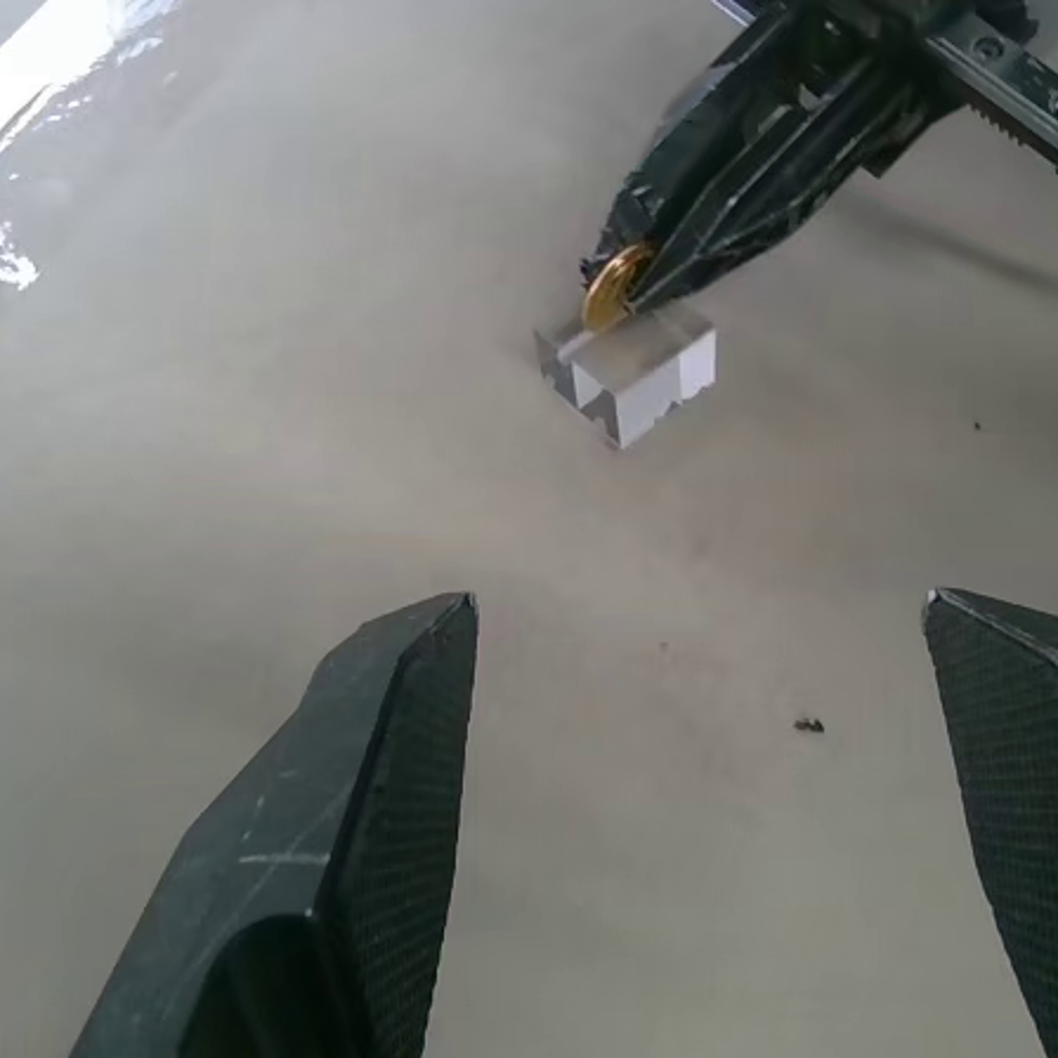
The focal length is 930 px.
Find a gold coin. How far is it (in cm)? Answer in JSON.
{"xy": [603, 308], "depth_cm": 21.0}
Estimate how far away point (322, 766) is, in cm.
6.7
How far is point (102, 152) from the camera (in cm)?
23.3
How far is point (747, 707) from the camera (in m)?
0.192
